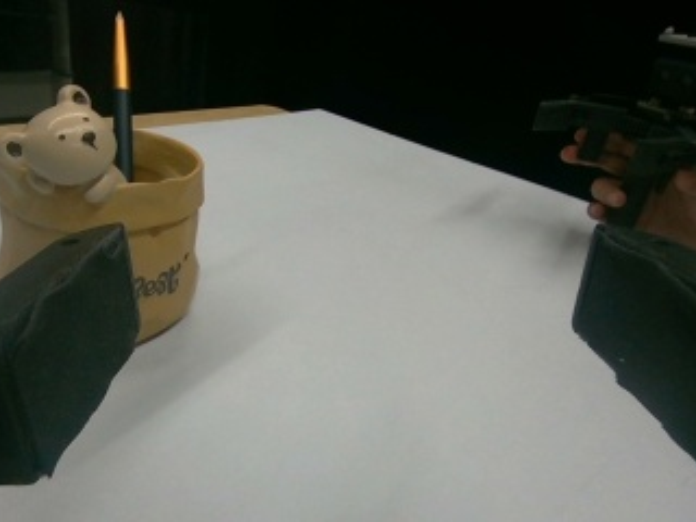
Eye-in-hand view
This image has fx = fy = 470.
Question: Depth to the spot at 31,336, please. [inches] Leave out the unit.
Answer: 2.3

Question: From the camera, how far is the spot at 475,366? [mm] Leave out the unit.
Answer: 253

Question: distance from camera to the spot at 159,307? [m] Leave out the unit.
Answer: 0.199

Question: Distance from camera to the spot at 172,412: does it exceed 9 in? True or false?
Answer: false

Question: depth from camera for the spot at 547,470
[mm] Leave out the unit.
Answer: 200

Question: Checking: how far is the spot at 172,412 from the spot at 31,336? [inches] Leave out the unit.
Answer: 5.2

